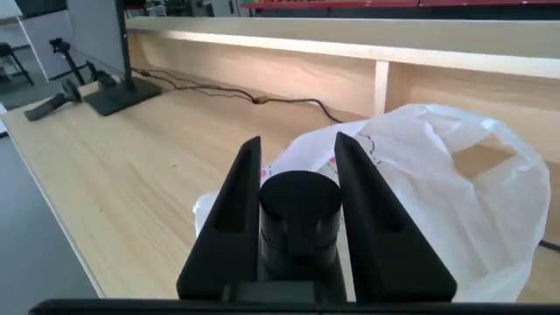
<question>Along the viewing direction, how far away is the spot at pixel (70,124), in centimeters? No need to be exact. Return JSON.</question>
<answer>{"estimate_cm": 73}</answer>
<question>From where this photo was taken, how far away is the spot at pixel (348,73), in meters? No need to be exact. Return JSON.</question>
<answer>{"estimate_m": 0.52}</answer>
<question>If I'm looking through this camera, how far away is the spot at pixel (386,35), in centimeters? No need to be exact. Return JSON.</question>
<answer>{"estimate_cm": 38}</answer>
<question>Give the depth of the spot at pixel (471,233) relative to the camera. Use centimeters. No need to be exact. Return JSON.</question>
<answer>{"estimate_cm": 28}</answer>
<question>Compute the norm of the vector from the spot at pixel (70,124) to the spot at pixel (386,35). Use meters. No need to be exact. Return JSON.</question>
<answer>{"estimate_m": 0.77}</answer>
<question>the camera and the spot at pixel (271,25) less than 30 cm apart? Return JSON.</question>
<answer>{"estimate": false}</answer>
